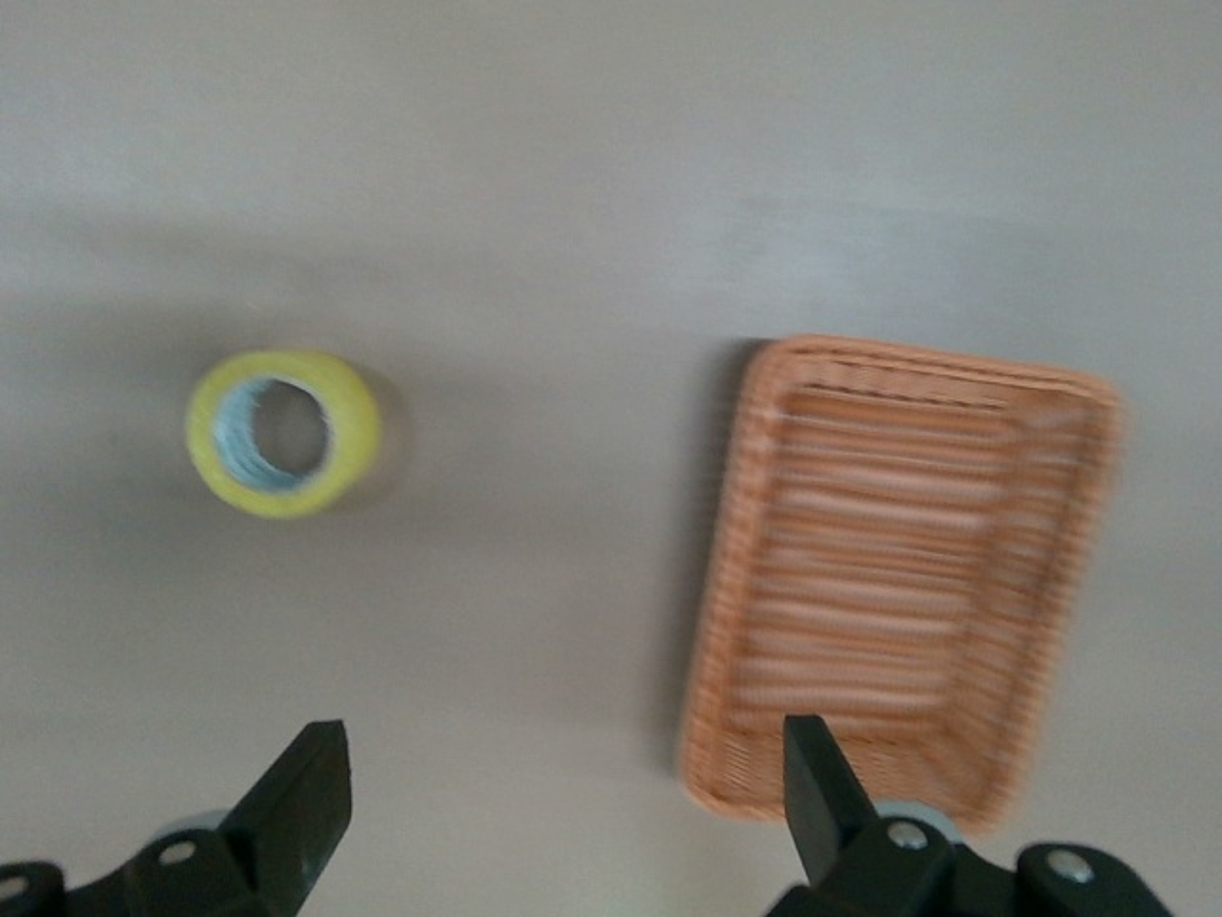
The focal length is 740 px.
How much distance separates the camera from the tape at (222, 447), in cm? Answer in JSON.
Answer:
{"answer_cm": 48.3}
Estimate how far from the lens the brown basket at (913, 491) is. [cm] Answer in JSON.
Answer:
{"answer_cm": 53.2}
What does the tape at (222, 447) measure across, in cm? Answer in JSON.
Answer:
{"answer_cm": 12.2}
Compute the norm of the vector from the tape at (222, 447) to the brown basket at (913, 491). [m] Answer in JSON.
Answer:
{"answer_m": 0.477}
